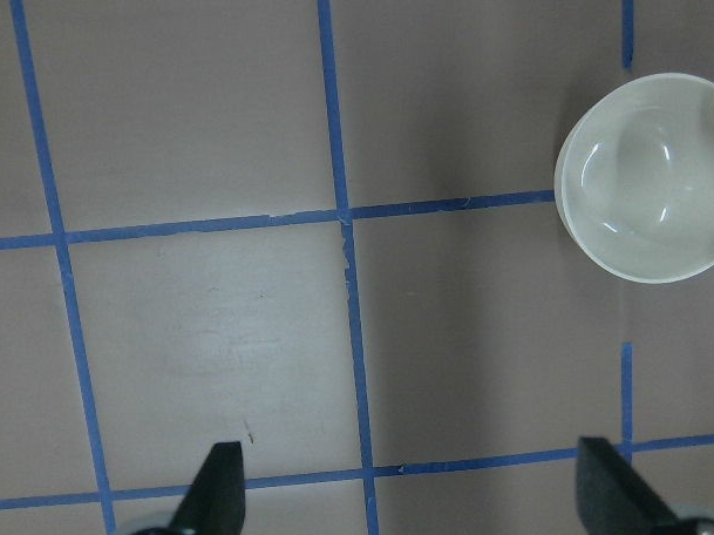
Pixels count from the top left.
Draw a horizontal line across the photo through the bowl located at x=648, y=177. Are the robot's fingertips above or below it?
Below
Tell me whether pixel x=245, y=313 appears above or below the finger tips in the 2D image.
Above
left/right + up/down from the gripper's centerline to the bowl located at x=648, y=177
Right: 22.6 centimetres and up: 8.9 centimetres
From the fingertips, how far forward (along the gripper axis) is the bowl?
Around 31.4 centimetres
